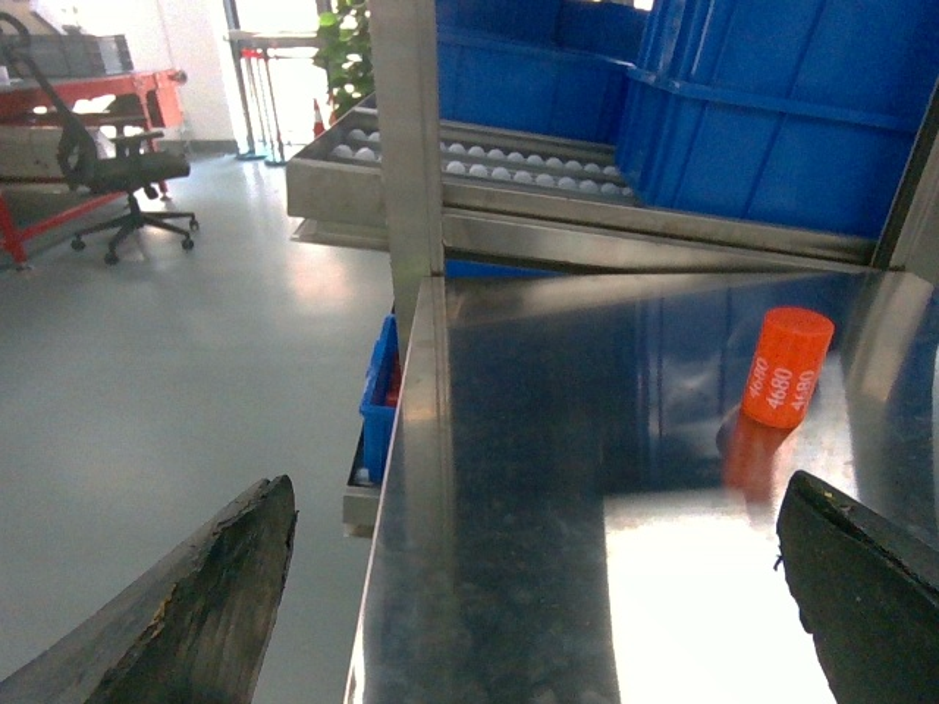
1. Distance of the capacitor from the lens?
~42.9 cm
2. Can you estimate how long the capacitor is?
~9.3 cm
